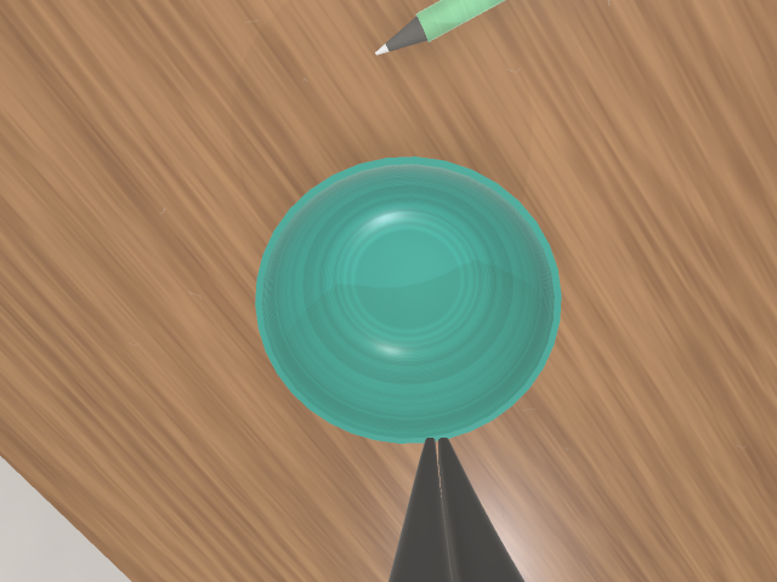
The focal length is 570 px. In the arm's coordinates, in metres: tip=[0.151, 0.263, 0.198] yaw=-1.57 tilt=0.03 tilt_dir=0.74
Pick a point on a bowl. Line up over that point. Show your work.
Bowl: at (408, 300)
Going straight down, the gripper lands at: (424, 280)
Offset right in the picture ≈ -0.008 m
Offset up in the picture ≈ -0.011 m
Picture right, in the arm's axes = (cos(yaw), sin(yaw)) = (cos(-1.57), sin(-1.57)) = (0.001, -1.000)
Picture up, in the arm's axes = (-sin(yaw), cos(yaw)) = (1.000, 0.001)
Move = offset right * picture right + offset up * picture up = -0.008 * (0.001, -1.000) + (-0.011) * (1.000, 0.001) = (-0.011, 0.008) m
Target = tip + move = (0.151, 0.263) + (-0.011, 0.008) = (0.140, 0.271) m
Distance to move = sqrt((-0.011)^2 + 0.008^2) = 0.014 m
Lined up before moving (within 0.02 m)? 0.014 < 0.02, so yes
